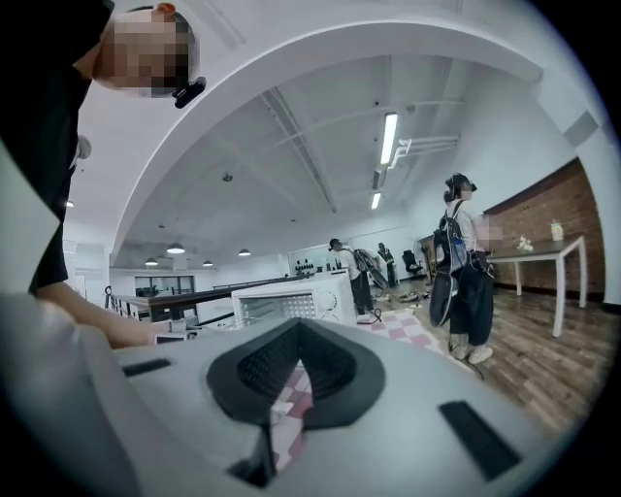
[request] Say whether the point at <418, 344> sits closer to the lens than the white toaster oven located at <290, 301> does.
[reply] yes
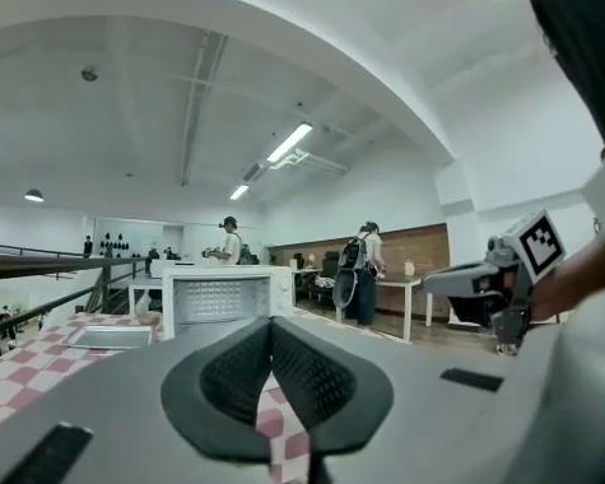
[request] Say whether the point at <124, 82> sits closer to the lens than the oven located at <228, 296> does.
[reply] no
